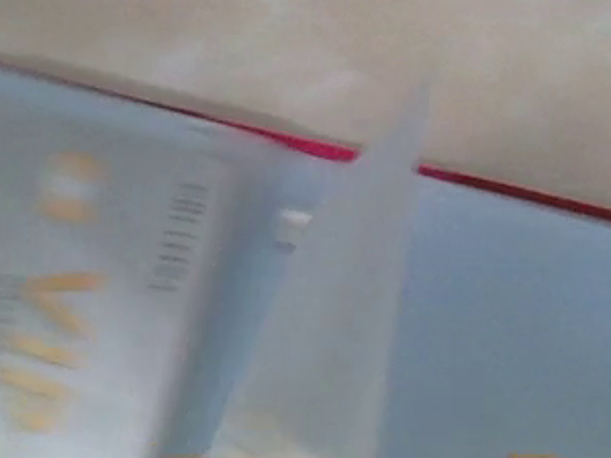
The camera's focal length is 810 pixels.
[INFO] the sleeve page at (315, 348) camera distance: 5.1 in.
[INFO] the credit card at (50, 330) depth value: 5.4 in.
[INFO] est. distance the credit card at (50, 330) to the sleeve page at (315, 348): 1.8 in.
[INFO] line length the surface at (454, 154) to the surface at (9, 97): 3.2 in.
